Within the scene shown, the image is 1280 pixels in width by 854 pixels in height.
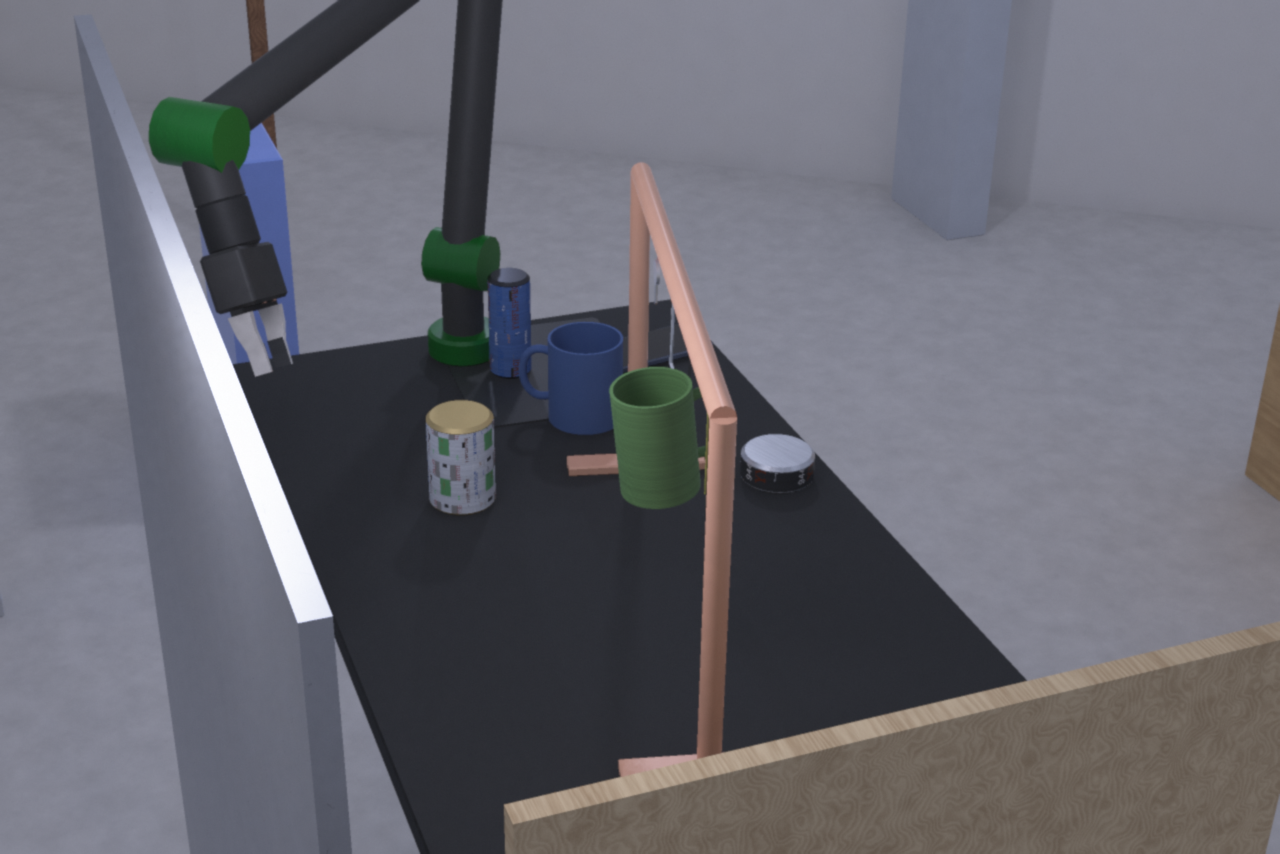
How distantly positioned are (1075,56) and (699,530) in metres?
3.359

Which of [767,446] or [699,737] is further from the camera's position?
[767,446]

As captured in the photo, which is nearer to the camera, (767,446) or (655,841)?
(655,841)

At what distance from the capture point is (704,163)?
5.387 metres

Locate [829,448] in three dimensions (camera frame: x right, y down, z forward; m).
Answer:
(0.408, 0.046, 3.892)

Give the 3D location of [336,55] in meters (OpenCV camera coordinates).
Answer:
(-0.333, -0.408, 1.984)

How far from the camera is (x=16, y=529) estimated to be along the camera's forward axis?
3561 mm

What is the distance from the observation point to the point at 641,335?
2.012 metres

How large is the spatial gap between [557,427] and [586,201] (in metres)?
3.007

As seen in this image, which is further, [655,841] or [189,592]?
[189,592]

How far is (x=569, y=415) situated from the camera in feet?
7.083

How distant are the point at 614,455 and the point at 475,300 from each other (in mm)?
328

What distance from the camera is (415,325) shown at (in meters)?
4.395

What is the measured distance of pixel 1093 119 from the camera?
5.011m

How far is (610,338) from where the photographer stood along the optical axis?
2188 millimetres

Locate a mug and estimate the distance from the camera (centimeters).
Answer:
(578, 375), 212.9 centimeters

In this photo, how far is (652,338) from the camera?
2.381m

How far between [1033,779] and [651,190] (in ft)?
2.571
